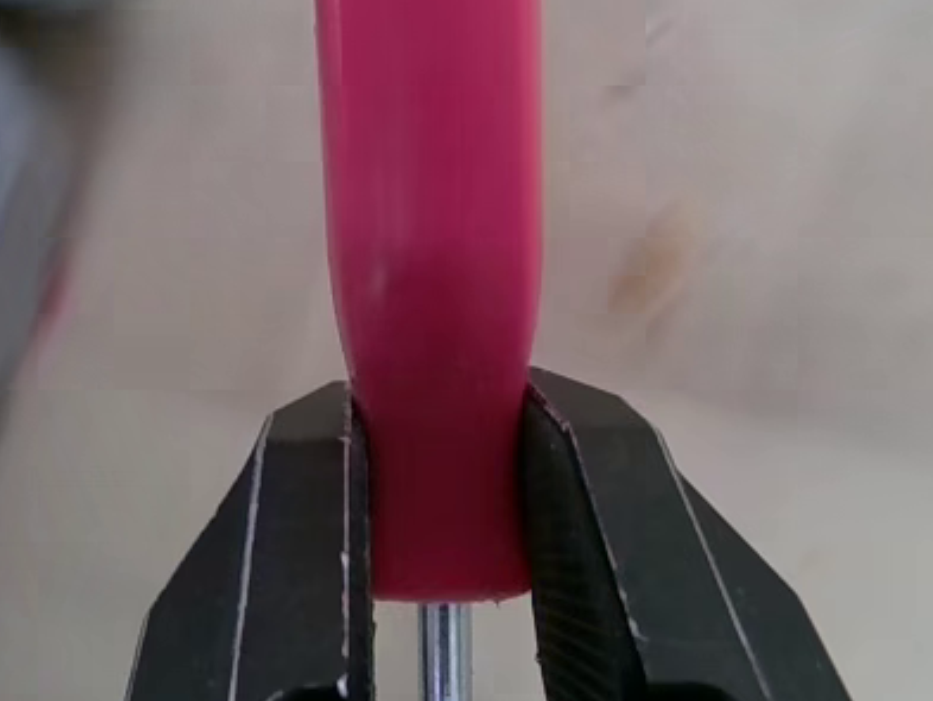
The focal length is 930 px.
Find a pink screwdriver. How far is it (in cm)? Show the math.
Position in the image: (426, 139)
Endpoints: (345, 352), (531, 348)
Apparent size = √((531 − 345)² + (352 − 348)²) = 186 px
Real size ≈ 1.7 cm
Distance = focal length × real size ÷ apparent size = 930 × 1.7 ÷ 186 = 8.5 cm
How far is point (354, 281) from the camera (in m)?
0.085
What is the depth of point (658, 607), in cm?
6.2
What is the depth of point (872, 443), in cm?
10.8
